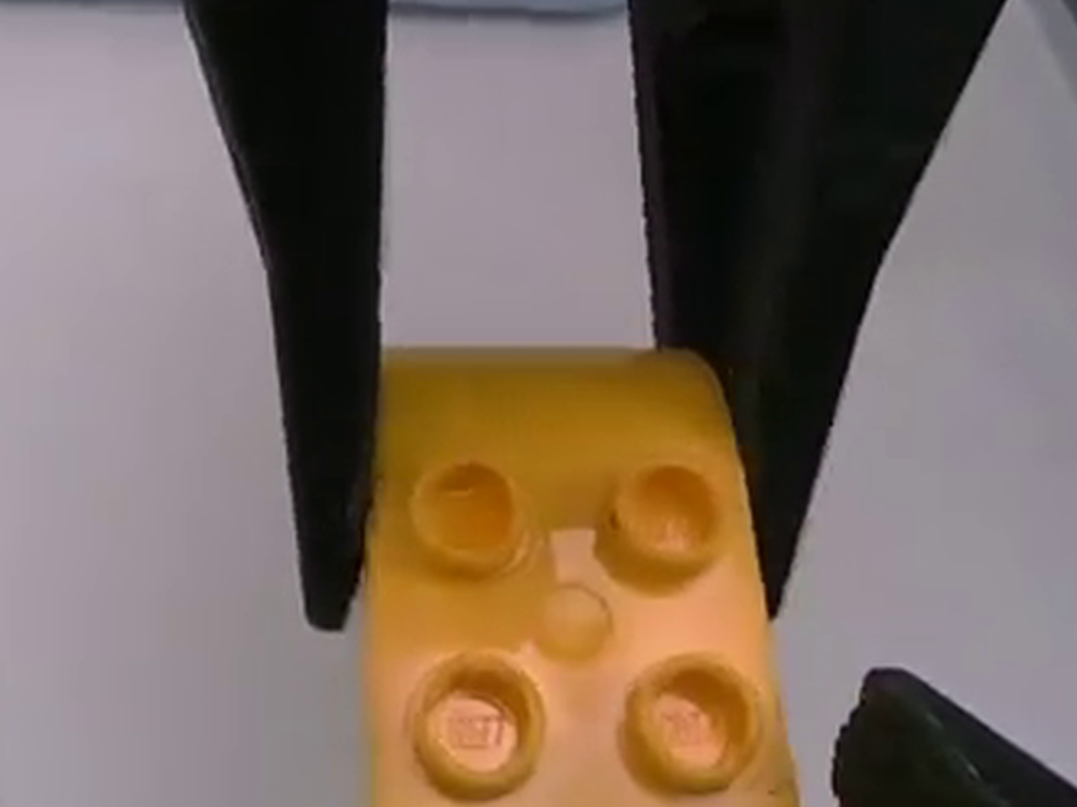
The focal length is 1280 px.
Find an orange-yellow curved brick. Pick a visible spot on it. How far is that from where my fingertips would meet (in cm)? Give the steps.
Where the fingertips would meet: at (398, 743), depth ≈ 9.5 cm
Orange-yellow curved brick: at (584, 798), depth ≈ 9.1 cm
Forward = object depth − fingertip depth = 9.1 − 9.5 = -0.4 cm
Right of the fingertips ≈ 1.3 cm
Down from the fingertips ≈ 0.3 cm
Straight-line distance = √(forward² + right² + down²) = √((-0.4)² + 1.3² + 0.3²) = 1.4 cm
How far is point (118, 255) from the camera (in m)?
0.378
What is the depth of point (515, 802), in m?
0.091
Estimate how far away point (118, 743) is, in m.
0.281
